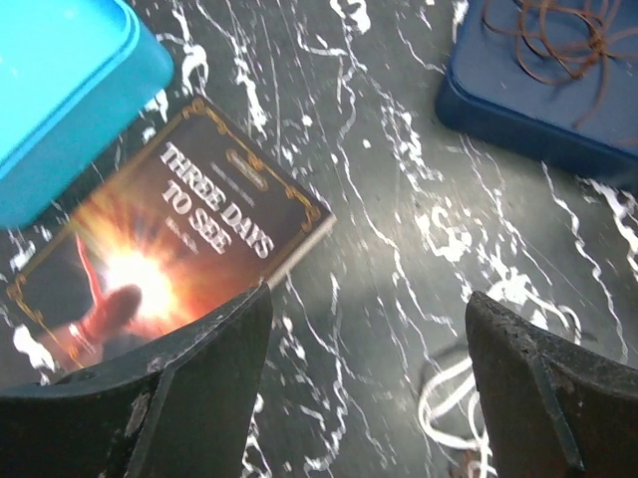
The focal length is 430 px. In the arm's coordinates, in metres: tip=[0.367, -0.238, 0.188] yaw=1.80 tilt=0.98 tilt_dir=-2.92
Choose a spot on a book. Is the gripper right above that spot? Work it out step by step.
Book: pixel (198, 224)
Going straight down, the gripper lands at: (363, 290)
Error right in the picture: about -0.120 m
Error up in the picture: about 0.046 m
Picture right, in the arm's axes = (cos(yaw), sin(yaw)) = (cos(1.80), sin(1.80)) = (-0.227, 0.974)
Picture up, in the arm's axes = (-sin(yaw), cos(yaw)) = (-0.974, -0.227)
Move = error right * picture right + error up * picture up = -0.120 * (-0.227, 0.974) + 0.046 * (-0.974, -0.227) = (-0.018, -0.127) m
Target = tip + move = (0.367, -0.238) + (-0.018, -0.127) = (0.349, -0.365) m
Length of the move = sqrt((-0.018)^2 + (-0.127)^2) = 0.128 m
Lined up (within 0.02 m)? 0.128 >= 0.02, so no
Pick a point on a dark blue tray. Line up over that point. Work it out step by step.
Dark blue tray: pixel (512, 112)
Going straight down, the gripper lands at: (363, 290)
Error right in the picture: about 0.093 m
Error up in the picture: about 0.114 m
Picture right, in the arm's axes = (cos(yaw), sin(yaw)) = (cos(1.80), sin(1.80)) = (-0.227, 0.974)
Picture up, in the arm's axes = (-sin(yaw), cos(yaw)) = (-0.974, -0.227)
Move = error right * picture right + error up * picture up = 0.093 * (-0.227, 0.974) + 0.114 * (-0.974, -0.227) = (-0.132, 0.065) m
Target = tip + move = (0.367, -0.238) + (-0.132, 0.065) = (0.235, -0.173) m
Length of the move = sqrt((-0.132)^2 + 0.065^2) = 0.147 m
Lined up before the move (within 0.02 m)? 0.147 >= 0.02, so no
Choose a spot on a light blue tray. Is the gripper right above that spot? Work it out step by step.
Light blue tray: pixel (67, 65)
Going straight down, the gripper lands at: (363, 290)
Error right in the picture: about -0.231 m
Error up in the picture: about 0.171 m
Picture right, in the arm's axes = (cos(yaw), sin(yaw)) = (cos(1.80), sin(1.80)) = (-0.227, 0.974)
Picture up, in the arm's axes = (-sin(yaw), cos(yaw)) = (-0.974, -0.227)
Move = error right * picture right + error up * picture up = -0.231 * (-0.227, 0.974) + 0.171 * (-0.974, -0.227) = (-0.114, -0.264) m
Target = tip + move = (0.367, -0.238) + (-0.114, -0.264) = (0.253, -0.502) m
Length of the move = sqrt((-0.114)^2 + (-0.264)^2) = 0.288 m
Lined up (within 0.02 m)? 0.288 >= 0.02, so no
